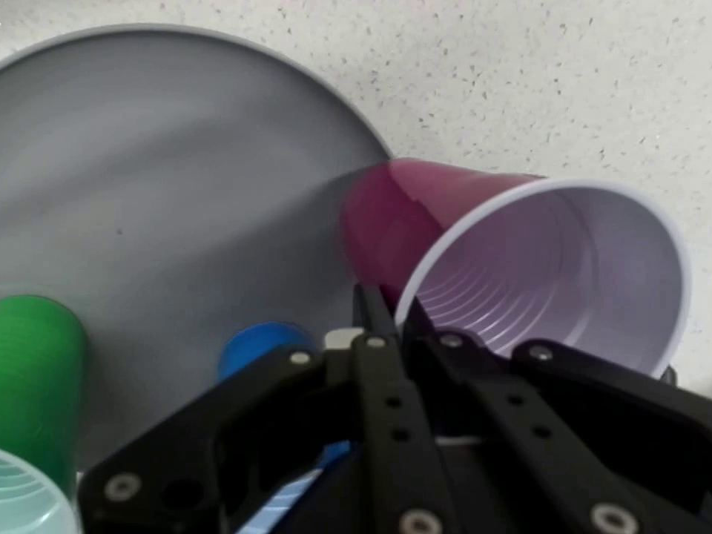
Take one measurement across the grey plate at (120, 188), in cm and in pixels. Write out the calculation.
Physical span ≈ 18.4 cm
Edges: (38, 46), (215, 367)
Span in the image = √((215 − 38)² + (367 − 46)²) = 367 px
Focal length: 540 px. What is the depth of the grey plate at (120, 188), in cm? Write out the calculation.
Depth = focal length × physical span ÷ span in the image = 540 × 18.4 ÷ 367 = 27.1 cm
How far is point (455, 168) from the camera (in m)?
0.208
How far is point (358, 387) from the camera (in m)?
0.106
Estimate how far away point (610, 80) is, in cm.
27.0
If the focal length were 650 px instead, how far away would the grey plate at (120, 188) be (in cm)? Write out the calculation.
Depth = focal length × physical span ÷ span in the image = 650 × 18.4 ÷ 367 = 32.6 cm
